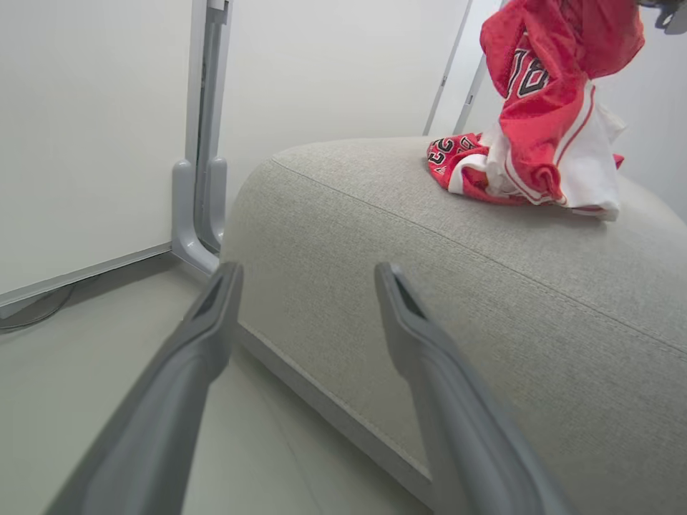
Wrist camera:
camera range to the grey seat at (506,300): 0.279 m
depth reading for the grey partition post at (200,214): 0.689 m
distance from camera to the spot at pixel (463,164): 0.328 m
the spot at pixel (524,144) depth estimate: 0.298 m
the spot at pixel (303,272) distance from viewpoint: 0.374 m
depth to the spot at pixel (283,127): 0.777 m
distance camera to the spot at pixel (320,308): 0.372 m
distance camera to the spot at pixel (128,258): 0.598 m
